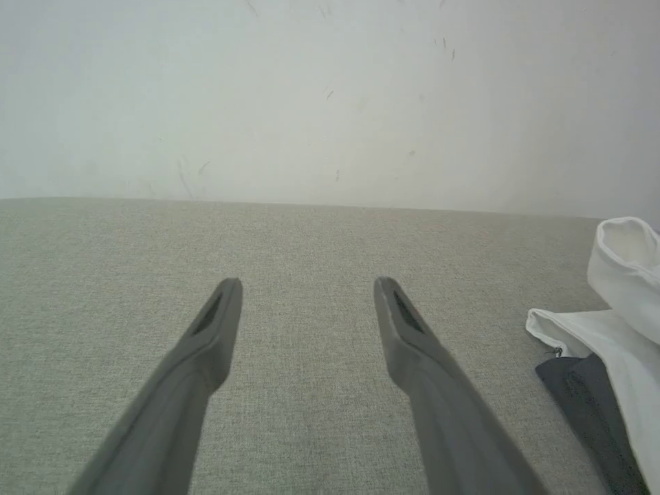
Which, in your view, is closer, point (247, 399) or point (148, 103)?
point (247, 399)

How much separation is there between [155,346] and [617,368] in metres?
0.288

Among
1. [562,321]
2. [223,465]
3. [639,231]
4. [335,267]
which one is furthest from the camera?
[335,267]

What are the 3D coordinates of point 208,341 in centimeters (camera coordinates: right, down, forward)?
(-2.7, 2.1, 7.6)

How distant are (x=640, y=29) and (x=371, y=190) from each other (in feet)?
1.605

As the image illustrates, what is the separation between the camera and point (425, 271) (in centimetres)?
32.3

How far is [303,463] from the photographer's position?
7.04 inches

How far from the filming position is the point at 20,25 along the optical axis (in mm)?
395

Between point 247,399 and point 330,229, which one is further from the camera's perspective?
point 330,229

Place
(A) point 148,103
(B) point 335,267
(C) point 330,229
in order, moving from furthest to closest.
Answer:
(A) point 148,103 → (C) point 330,229 → (B) point 335,267

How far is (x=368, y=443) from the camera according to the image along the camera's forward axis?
18.9 centimetres

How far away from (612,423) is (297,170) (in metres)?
0.491

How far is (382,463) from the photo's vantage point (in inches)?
7.21

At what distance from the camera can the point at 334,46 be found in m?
0.463

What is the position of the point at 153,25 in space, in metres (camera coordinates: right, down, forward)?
(-0.230, -0.291, 0.418)

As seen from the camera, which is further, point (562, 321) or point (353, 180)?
point (353, 180)

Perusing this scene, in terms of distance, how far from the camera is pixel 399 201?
626mm

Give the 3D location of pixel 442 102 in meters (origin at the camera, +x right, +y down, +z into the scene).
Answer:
(0.177, -0.230, 0.529)

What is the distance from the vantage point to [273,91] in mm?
487

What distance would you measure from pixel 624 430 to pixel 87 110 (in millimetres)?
664

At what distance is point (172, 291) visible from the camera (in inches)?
10.46

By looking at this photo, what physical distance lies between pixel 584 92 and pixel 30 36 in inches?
32.67

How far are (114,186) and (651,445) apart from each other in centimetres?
67.9
